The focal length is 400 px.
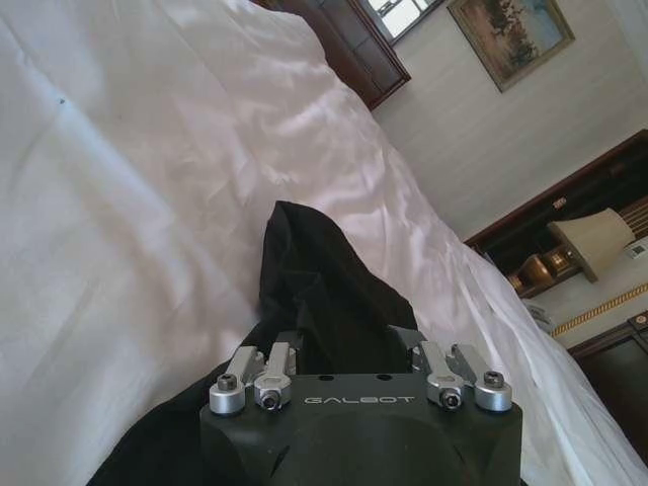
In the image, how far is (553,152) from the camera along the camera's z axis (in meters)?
3.35

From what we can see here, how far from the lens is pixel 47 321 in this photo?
0.470 feet

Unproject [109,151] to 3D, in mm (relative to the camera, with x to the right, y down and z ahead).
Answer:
(-115, -52, 212)

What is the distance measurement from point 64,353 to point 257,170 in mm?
245

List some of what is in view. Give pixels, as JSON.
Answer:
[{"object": "black sleeve", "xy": [314, 294]}]

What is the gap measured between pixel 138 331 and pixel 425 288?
516 millimetres

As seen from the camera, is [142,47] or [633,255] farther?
[633,255]

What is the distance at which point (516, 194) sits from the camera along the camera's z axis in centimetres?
353.5

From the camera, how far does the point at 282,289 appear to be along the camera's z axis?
0.27 m

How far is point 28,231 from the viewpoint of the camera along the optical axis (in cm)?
15.5

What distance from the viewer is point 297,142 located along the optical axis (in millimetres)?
539

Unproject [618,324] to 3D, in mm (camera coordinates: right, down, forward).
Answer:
(1541, 405, 2091)

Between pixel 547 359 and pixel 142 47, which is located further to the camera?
pixel 547 359

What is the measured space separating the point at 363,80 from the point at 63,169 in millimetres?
2876

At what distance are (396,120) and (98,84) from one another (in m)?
3.35

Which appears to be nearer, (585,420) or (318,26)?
(585,420)

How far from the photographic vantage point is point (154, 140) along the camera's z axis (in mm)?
254

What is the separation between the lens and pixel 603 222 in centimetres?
225.9
